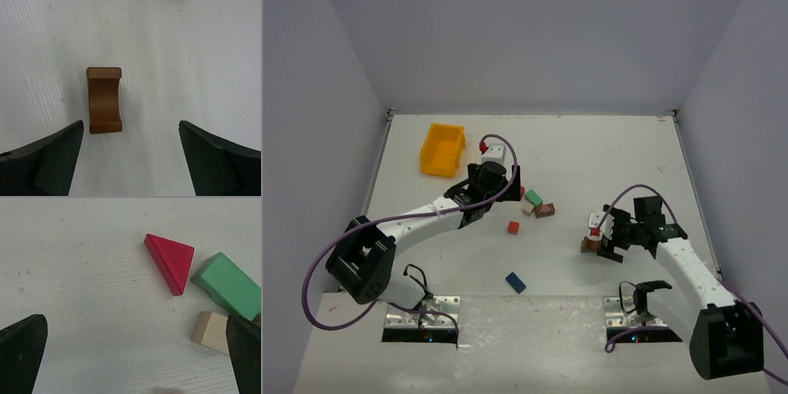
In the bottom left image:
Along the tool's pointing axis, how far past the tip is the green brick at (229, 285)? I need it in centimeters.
The fingertips would draw level with the green brick at (229, 285) after a forward move of 9.0 cm.
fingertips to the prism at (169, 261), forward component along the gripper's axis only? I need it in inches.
The prism at (169, 261) lies ahead of the gripper tips, along the gripper axis, by 4.0 in.
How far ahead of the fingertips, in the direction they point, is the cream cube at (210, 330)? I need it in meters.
The approach-axis offset between the TCP and the cream cube at (210, 330) is 0.058 m.
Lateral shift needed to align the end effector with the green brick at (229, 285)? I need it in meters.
The side offset from the fingertips to the green brick at (229, 285) works out to 0.077 m to the right.
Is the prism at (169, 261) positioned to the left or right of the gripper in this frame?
In this image, the prism at (169, 261) sits on the gripper's right.
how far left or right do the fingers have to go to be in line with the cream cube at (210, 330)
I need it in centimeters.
The TCP must translate sideways to align with the cream cube at (210, 330), by 5.9 cm to the right.
